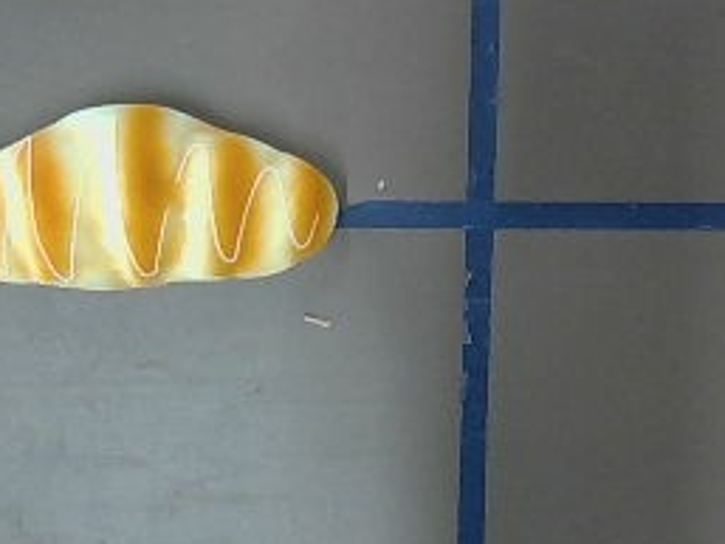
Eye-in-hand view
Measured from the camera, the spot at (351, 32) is 461 millimetres away.
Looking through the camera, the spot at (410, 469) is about 484 millimetres away.
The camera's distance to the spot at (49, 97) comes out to 465 millimetres.
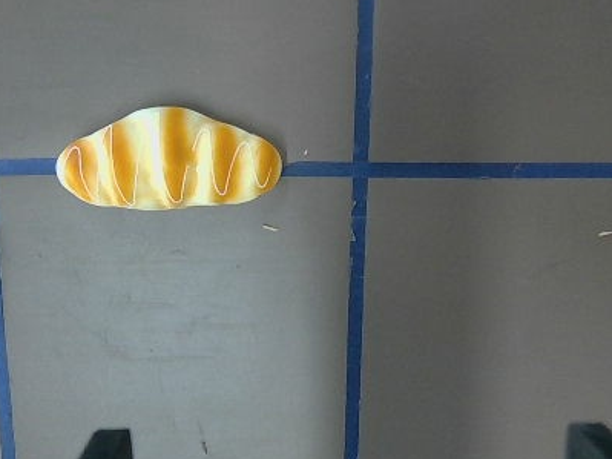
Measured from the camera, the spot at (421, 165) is 463 millimetres away.
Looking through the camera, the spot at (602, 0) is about 446 millimetres away.
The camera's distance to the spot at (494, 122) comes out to 458 millimetres.
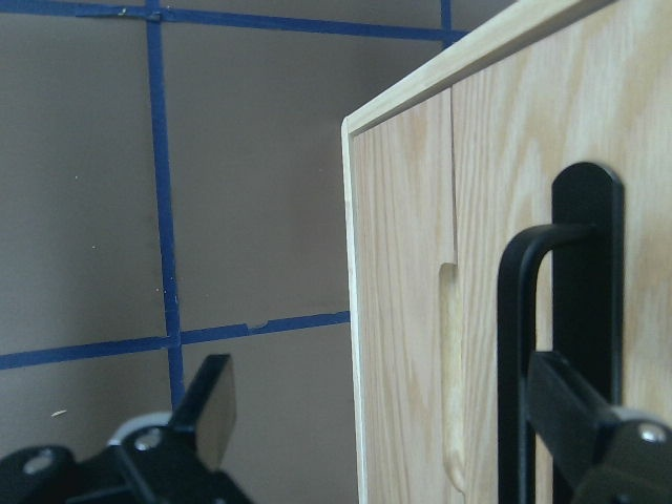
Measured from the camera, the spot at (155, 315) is 361 millimetres away.
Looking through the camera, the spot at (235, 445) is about 384 millimetres away.
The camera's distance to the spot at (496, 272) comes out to 221 millimetres.
